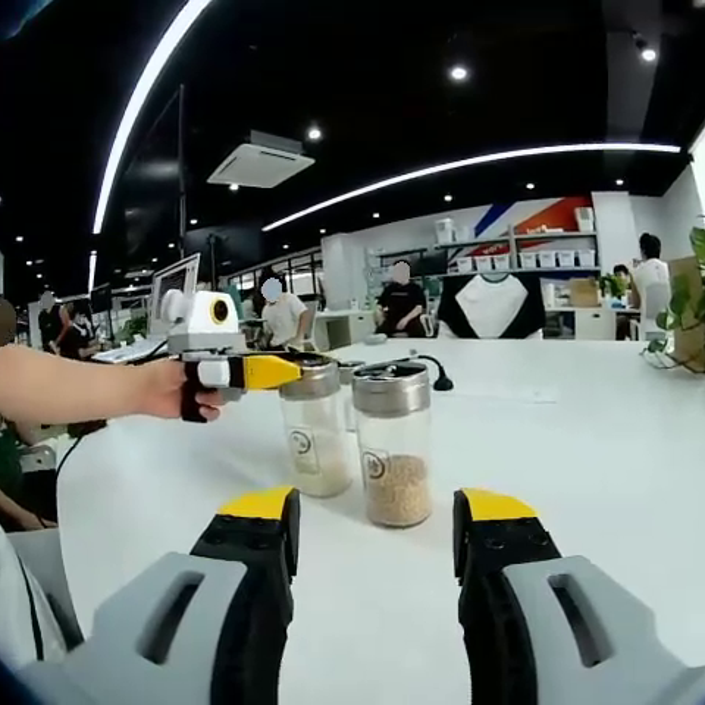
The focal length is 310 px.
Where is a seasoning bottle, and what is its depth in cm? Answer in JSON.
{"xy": [389, 389], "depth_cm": 18.9}
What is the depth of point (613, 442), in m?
0.265
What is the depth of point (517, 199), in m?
4.417
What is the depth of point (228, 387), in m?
0.240
